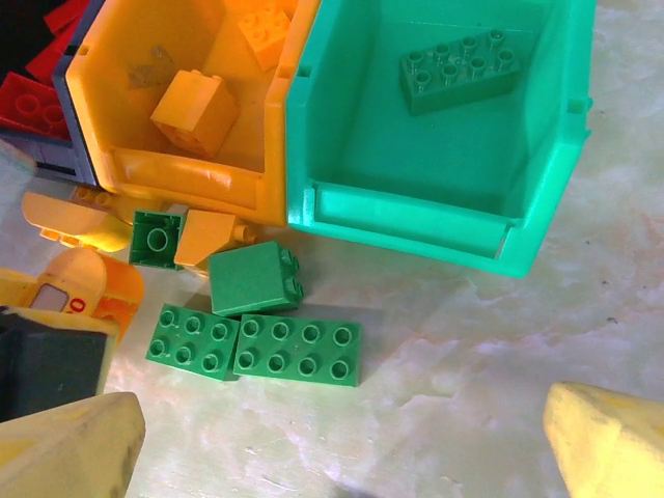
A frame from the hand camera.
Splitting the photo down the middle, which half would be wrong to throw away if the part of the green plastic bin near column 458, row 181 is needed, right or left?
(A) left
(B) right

B

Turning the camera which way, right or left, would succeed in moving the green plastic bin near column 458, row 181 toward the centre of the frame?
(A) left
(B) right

B

